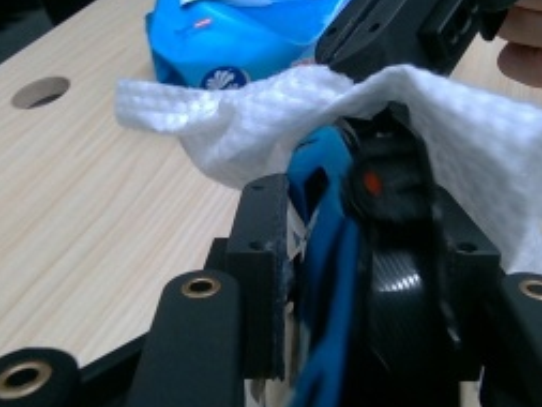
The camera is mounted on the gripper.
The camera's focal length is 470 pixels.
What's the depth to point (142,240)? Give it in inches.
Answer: 10.7 in
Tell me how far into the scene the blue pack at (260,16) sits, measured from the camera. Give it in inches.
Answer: 12.1 in
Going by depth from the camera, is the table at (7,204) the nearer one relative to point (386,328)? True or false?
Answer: False
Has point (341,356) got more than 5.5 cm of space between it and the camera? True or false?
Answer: True
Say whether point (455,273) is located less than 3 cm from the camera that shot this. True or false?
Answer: False
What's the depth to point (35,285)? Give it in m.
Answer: 0.262 m
